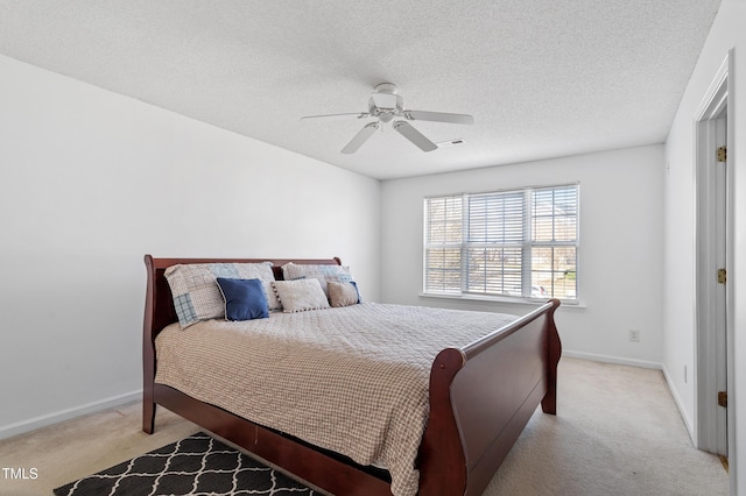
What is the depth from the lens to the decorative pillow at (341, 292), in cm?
355.3
